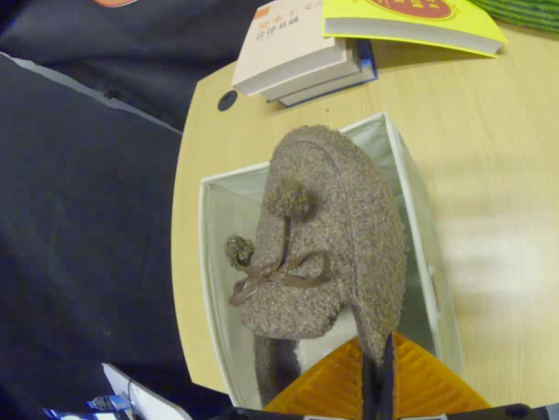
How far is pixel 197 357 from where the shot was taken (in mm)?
498

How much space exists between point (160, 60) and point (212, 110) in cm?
28.9

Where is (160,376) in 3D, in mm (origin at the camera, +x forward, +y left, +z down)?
(958, 545, 715)

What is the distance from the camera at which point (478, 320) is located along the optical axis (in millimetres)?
244

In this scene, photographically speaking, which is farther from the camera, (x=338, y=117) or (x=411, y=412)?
(x=338, y=117)

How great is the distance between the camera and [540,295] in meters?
0.208

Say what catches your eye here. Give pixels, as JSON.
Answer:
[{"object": "watermelon slice", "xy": [543, 0]}, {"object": "thin brown bow", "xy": [277, 278]}]

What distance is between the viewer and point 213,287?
0.260m

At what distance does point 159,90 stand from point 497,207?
0.940 meters

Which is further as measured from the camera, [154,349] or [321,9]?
[154,349]

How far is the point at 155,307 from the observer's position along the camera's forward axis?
1.038 m

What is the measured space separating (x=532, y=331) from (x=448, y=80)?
397 millimetres

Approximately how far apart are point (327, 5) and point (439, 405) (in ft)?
1.486

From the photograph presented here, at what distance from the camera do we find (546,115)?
248 mm

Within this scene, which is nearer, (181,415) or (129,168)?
(181,415)

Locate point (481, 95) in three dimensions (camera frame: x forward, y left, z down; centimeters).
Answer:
(31.0, -25.6, -18.8)

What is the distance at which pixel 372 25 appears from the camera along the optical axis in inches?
11.89

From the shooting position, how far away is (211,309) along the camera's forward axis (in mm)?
250
